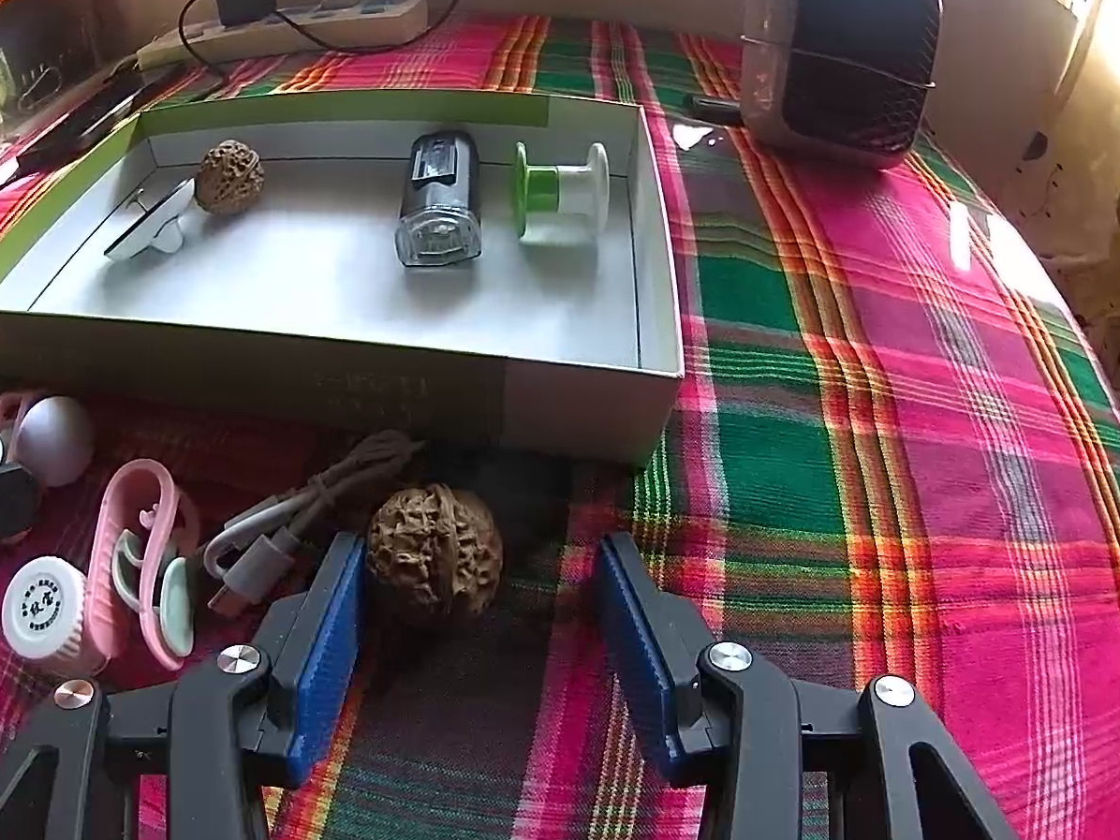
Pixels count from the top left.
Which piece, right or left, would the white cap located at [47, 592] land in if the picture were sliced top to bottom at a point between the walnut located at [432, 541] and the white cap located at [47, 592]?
left
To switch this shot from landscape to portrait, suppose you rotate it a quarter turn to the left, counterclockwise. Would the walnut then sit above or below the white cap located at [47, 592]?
above
